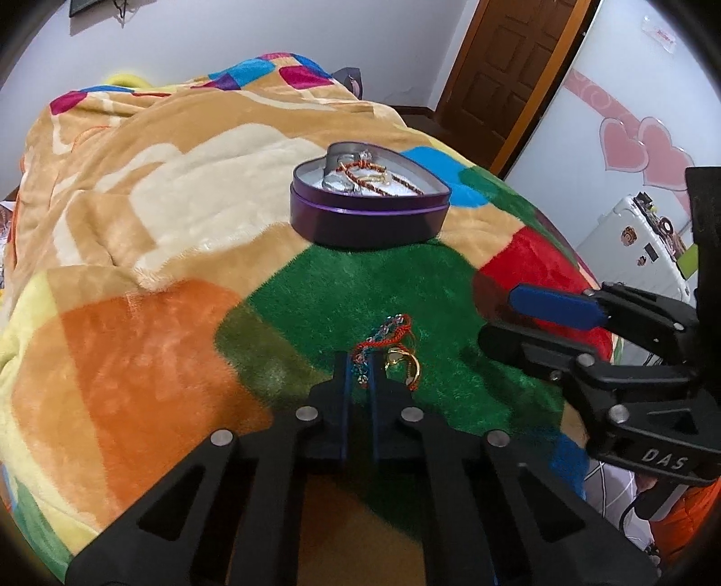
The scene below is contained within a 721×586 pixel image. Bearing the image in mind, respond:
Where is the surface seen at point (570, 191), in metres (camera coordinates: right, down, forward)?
(0.830, -0.392, 0.816)

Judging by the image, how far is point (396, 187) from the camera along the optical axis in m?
0.18

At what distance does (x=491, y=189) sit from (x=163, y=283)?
0.30 meters

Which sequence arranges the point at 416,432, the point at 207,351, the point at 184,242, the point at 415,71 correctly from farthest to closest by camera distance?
1. the point at 415,71
2. the point at 184,242
3. the point at 207,351
4. the point at 416,432

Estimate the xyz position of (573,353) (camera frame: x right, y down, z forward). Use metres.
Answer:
(0.082, 0.024, 0.082)

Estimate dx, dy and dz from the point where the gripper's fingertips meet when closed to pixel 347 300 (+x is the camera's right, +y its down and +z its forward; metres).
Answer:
(-0.007, -0.030, 0.012)

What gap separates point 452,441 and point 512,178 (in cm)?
128.4

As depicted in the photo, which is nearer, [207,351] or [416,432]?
[416,432]

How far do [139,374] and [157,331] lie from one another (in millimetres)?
34

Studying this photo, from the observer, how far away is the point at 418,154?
0.852 ft

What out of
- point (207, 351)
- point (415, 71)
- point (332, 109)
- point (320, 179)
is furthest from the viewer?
point (415, 71)

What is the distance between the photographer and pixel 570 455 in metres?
0.10

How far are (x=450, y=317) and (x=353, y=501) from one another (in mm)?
106

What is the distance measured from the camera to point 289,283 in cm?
14.3

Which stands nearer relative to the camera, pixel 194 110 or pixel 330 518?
pixel 330 518

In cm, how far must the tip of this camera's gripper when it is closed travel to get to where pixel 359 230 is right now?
7.2

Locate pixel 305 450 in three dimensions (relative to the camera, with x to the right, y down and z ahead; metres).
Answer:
(-0.016, 0.045, 0.068)

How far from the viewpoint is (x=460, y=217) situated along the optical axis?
0.21 meters

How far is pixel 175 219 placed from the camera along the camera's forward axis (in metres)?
0.15

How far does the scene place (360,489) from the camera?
84 millimetres

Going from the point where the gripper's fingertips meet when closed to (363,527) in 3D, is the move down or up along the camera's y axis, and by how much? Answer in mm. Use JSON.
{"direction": "down", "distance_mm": 50}

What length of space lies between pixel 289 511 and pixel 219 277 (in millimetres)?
121

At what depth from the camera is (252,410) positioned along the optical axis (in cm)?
9.1

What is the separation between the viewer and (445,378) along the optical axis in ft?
0.40

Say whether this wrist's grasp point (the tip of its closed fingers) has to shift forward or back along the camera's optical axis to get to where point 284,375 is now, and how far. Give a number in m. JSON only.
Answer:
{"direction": "back", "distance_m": 0.021}

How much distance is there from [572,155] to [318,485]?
121.2cm

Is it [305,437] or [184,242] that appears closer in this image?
[305,437]
